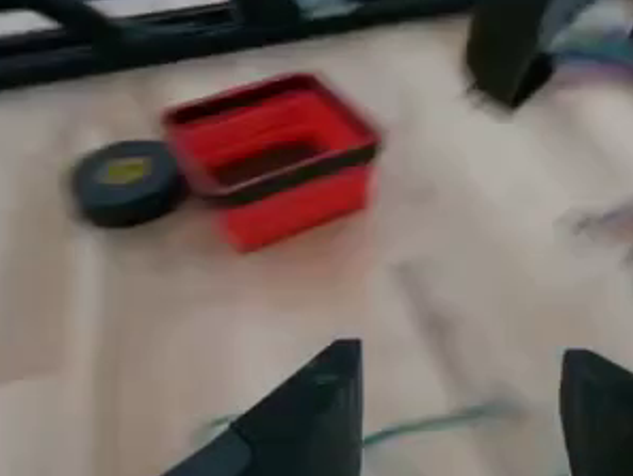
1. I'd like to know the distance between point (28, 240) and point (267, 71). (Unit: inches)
10.1 in
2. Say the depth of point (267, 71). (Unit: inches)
24.2 in
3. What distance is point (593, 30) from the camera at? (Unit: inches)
23.7 in
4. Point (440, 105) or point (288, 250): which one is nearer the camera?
Point (288, 250)
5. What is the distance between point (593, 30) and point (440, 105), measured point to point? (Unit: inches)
7.2 in
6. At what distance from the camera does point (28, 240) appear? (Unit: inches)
18.1 in
